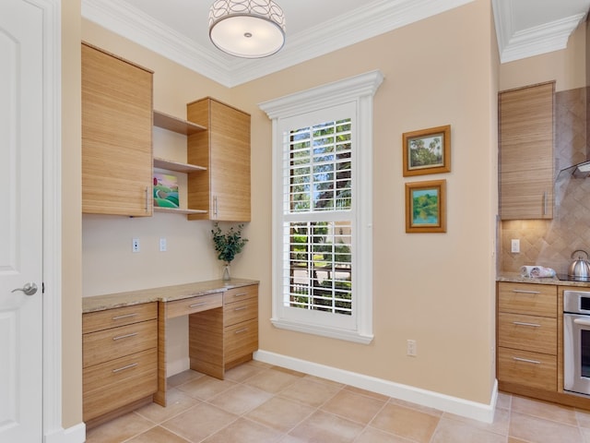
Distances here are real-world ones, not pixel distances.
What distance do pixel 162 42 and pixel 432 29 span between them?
7.56ft

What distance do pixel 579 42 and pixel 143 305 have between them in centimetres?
414

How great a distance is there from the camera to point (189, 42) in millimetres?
3381

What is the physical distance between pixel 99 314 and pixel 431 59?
9.81ft

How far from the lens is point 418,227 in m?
2.74

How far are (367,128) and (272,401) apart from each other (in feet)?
7.53

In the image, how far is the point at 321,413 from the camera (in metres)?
2.60

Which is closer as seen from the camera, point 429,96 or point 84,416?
point 84,416

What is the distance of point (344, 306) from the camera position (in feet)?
9.97

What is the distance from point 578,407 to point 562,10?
309 cm

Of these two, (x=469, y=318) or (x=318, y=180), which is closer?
(x=469, y=318)

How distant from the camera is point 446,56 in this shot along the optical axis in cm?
268

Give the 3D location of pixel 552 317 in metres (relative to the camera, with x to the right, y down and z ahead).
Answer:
(1.97, 0.73, 2.74)

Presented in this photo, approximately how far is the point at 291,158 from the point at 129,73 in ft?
4.90

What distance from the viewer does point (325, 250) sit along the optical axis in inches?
124

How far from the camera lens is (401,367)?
2812 millimetres

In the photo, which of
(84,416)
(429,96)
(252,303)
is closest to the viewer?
(84,416)

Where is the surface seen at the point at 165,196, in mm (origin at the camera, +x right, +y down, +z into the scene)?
(-1146, -224, 3174)

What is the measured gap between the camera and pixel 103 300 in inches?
101

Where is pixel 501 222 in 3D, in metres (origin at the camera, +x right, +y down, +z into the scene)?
(1.98, 0.01, 3.43)

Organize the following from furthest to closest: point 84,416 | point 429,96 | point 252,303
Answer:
point 252,303 → point 429,96 → point 84,416

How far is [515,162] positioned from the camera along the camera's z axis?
321cm

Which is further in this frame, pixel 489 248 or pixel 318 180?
pixel 318 180
